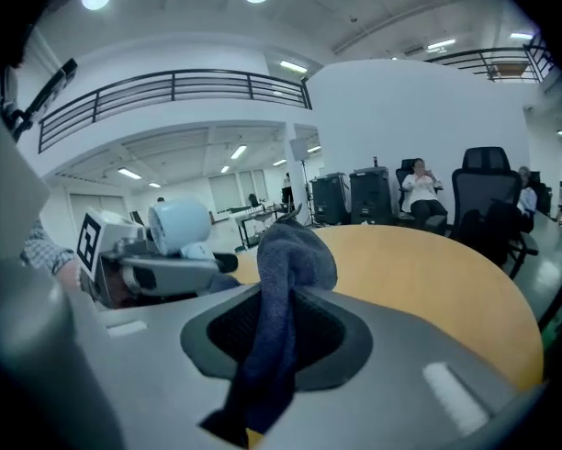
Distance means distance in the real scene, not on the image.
line length pixel 165,185 to pixel 352,210: 5.69 meters.
pixel 352,210 camera range: 2.07 meters.
sensor-to-pixel 390,148 distance: 1.71 meters.
pixel 410,241 depth: 0.41 meters.
measured depth of pixel 357,258: 0.42 meters.
Euclidean pixel 373,214–pixel 410,241: 1.65 meters.
pixel 373,214 depth value: 1.81 meters.
shallower of pixel 238,97 and pixel 165,185: Pixel 238,97.
